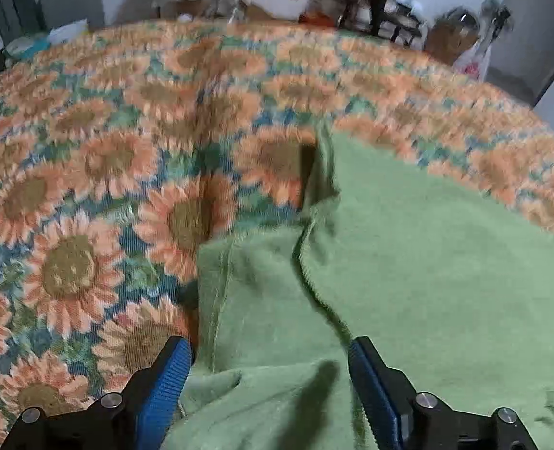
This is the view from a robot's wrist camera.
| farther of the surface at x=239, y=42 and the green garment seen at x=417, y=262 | the surface at x=239, y=42 |
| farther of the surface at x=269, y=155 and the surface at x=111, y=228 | the surface at x=269, y=155 |
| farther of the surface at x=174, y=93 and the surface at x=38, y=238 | the surface at x=174, y=93 |
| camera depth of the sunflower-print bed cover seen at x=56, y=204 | 18.4 cm |
